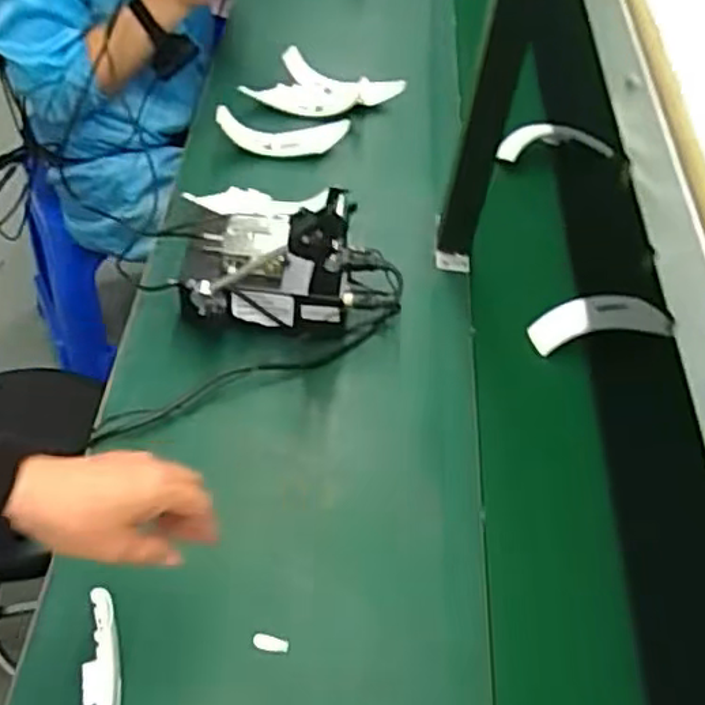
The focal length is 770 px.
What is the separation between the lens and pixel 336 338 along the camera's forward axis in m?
0.880

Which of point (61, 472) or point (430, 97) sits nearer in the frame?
point (61, 472)

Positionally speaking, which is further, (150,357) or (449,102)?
(449,102)

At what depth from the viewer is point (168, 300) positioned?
87.2 centimetres

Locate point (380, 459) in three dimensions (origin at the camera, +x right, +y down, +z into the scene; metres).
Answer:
(0.028, 0.109, 0.781)

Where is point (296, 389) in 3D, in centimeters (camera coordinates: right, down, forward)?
(-6.0, 4.0, 82.4)

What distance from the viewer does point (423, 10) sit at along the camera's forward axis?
1.527 metres

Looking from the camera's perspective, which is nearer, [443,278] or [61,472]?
[61,472]

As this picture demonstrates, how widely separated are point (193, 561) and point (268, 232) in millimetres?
367

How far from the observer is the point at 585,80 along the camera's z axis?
1.058 metres

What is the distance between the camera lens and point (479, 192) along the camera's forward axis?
97.7 centimetres

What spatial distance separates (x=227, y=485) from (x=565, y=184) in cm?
70.5

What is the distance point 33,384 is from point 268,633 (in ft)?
1.966

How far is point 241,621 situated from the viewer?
655 mm

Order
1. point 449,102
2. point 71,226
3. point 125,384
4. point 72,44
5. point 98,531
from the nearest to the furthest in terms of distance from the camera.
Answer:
1. point 98,531
2. point 125,384
3. point 72,44
4. point 71,226
5. point 449,102

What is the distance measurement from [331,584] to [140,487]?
0.884 ft

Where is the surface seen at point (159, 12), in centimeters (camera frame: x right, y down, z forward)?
(-26.6, -46.9, 108.2)

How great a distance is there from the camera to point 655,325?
0.884m

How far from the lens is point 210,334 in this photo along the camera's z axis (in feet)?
2.811

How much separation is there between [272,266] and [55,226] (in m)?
0.769

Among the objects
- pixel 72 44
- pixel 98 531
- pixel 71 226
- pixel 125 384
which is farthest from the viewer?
pixel 71 226

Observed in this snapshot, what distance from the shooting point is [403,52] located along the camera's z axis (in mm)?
1543

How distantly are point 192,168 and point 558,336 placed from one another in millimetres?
559
